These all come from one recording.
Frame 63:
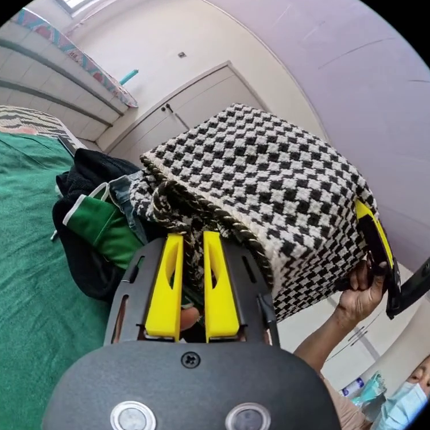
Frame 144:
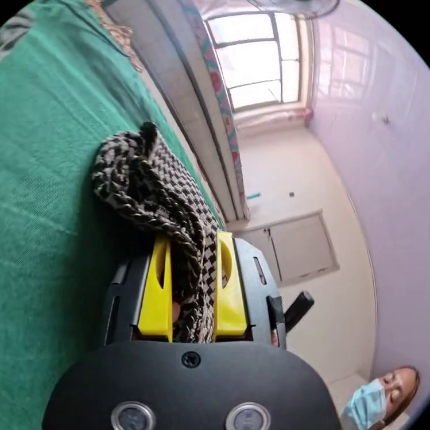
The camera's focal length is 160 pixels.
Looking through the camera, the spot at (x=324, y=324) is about 2.2 metres away.
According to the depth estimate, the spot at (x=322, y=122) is 3.0 metres from the camera.
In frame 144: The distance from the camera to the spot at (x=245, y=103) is 3.2 metres.
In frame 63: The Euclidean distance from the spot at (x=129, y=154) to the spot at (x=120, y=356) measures 2.4 metres.
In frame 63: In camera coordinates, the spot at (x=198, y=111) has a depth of 1.9 metres.
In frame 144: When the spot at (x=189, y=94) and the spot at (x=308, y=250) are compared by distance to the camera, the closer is the spot at (x=189, y=94).
